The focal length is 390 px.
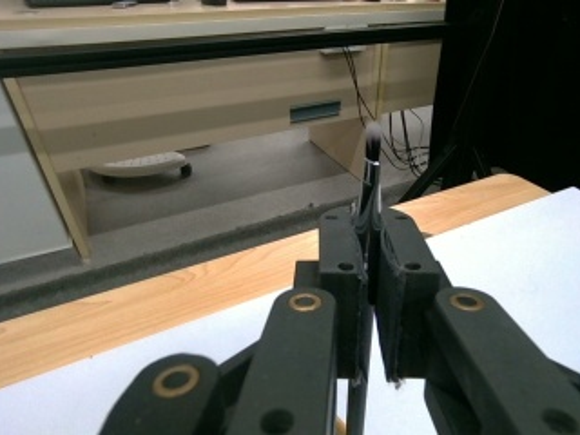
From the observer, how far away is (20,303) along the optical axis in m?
1.255

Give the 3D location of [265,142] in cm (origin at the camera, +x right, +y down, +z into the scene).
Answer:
(-13.0, -41.7, 220.6)

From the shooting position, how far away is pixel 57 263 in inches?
55.10

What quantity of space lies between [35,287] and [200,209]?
610mm

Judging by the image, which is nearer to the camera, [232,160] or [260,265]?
[260,265]

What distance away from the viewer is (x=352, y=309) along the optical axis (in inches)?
3.13

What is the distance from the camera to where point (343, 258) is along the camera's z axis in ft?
0.274

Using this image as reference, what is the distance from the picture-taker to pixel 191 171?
1.936m

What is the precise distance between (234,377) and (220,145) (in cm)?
217.5

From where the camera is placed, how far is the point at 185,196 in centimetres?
174.5

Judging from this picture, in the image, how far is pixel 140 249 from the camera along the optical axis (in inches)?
57.05

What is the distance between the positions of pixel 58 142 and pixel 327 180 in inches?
41.14

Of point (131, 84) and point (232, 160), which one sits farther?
point (232, 160)

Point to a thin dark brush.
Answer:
(370, 176)

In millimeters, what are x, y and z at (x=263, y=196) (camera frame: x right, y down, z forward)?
(-109, -90, 1712)

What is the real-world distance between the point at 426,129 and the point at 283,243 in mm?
1641

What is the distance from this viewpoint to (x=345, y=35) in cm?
102.3

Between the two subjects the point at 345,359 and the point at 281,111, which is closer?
the point at 345,359
